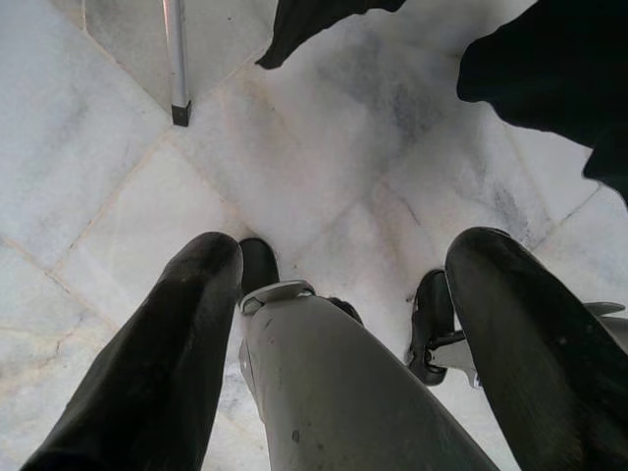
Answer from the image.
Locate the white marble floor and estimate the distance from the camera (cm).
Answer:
(89, 196), 58 cm
